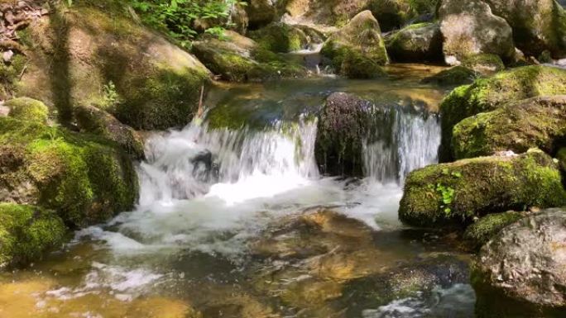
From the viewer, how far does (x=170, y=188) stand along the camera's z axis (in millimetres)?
7398

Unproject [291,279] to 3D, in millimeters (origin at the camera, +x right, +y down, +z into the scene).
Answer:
(77, 1076, 4656)

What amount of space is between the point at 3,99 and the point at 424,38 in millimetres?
9935

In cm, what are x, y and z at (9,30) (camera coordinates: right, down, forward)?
(-405, -191, 773)

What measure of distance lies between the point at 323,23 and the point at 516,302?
20.0 metres

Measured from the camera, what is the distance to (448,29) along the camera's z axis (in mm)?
13156

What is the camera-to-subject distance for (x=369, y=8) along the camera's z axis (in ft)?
66.3

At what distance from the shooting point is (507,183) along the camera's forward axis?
5.34 meters

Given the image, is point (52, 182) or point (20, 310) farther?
point (52, 182)

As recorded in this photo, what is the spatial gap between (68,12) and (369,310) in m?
6.75

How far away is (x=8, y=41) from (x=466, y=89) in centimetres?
675

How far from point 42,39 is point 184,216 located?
3782 millimetres

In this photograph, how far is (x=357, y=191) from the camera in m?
7.48

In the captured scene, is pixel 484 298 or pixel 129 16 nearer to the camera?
pixel 484 298

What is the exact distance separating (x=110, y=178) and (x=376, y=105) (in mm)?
4225

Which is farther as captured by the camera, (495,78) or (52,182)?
(495,78)

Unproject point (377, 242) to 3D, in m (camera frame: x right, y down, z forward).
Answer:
(0.99, 0.87, 5.45)

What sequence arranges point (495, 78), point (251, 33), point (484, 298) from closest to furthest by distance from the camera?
point (484, 298), point (495, 78), point (251, 33)

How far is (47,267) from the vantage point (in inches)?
192

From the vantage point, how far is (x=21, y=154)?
570 cm

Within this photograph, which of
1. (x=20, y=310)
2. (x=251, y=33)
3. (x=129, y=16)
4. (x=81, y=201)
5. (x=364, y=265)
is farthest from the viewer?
(x=251, y=33)

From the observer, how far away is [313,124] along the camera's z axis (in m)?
8.30

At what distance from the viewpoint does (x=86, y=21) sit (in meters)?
8.38
